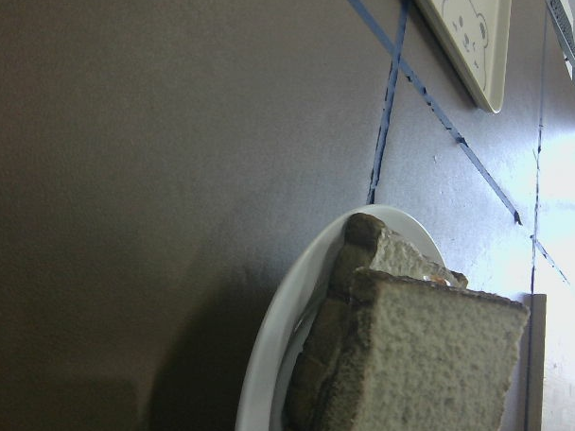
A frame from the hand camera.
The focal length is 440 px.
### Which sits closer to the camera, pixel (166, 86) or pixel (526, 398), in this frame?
pixel (166, 86)

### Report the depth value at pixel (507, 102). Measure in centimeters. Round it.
49 cm

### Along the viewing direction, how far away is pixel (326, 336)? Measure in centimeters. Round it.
17 cm

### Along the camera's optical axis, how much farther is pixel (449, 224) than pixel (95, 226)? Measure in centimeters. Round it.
22 cm

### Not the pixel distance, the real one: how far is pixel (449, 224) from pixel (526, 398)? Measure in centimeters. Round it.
30 cm

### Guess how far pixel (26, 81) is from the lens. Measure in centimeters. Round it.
13 cm

